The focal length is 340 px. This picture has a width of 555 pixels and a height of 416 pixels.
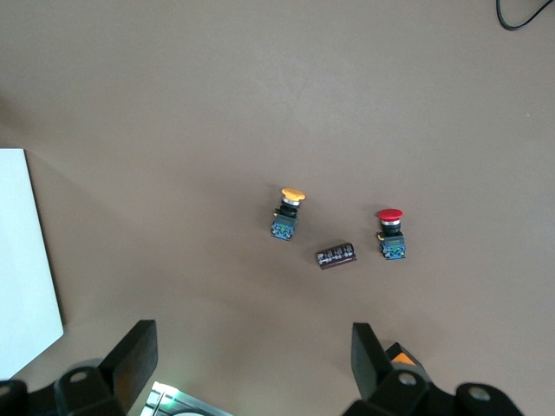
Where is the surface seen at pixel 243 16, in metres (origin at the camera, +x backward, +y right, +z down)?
(-0.507, -0.055, -0.295)

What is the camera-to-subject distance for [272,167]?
55.3 cm

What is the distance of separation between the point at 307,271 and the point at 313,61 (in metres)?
0.344

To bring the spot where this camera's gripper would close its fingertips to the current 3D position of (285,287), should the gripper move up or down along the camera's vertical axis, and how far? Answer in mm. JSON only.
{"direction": "down", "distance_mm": 79}

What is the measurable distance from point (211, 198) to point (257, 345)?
0.943ft

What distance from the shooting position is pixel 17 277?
0.537 meters

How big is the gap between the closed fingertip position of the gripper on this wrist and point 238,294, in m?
0.456

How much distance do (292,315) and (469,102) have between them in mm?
457

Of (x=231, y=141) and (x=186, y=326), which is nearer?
(x=231, y=141)

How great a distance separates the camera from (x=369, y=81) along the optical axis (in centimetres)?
51.6

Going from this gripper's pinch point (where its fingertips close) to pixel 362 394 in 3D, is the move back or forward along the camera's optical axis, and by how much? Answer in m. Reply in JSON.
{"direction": "back", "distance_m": 0.031}

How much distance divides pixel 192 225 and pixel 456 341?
514 millimetres

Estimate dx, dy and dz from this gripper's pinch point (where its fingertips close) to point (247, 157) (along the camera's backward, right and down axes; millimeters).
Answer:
(-388, -42, -145)

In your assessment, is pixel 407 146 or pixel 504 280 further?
pixel 504 280

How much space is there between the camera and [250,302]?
0.608 m

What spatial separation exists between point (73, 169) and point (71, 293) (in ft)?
0.774

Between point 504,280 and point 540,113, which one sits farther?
point 504,280

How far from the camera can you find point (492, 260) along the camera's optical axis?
0.563 m

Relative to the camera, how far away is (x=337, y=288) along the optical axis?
0.591 meters

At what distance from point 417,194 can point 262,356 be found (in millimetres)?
405

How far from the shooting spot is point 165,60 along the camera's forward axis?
1.731ft

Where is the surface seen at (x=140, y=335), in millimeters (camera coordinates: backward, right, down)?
(-133, -55, 51)

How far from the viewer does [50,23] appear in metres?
0.527

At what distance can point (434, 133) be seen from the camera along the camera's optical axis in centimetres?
52.6

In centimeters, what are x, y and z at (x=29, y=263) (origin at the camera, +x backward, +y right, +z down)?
(-56.2, -42.4, 9.2)
